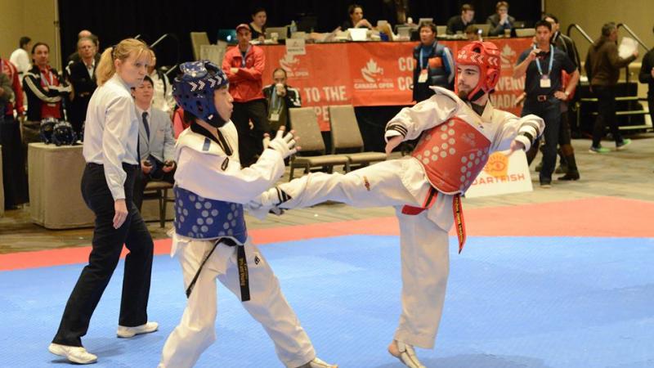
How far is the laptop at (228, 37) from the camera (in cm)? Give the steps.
Endpoints: (216, 36), (236, 36)
Real span ≈ 29.0 cm
Apparent span = 236 - 216 = 20 px
Focal length ≈ 940 px
Distance from the camera = focal length · real span / apparent span = 940 · 29.0 / 20 = 1363.0 cm
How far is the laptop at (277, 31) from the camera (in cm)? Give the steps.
Endpoints: (265, 33), (288, 32)
Real span ≈ 34.3 cm
Apparent span = √((288 - 265)² + (33 - 32)²) = 23 px
Distance from the camera = focal length · real span / apparent span = 940 · 34.3 / 23 = 1401.8 cm
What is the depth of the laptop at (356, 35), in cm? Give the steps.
Endpoints: (347, 30), (368, 30)
Real span ≈ 32.0 cm
Apparent span = 368 - 347 = 21 px
Distance from the camera = focal length · real span / apparent span = 940 · 32.0 / 21 = 1432.4 cm
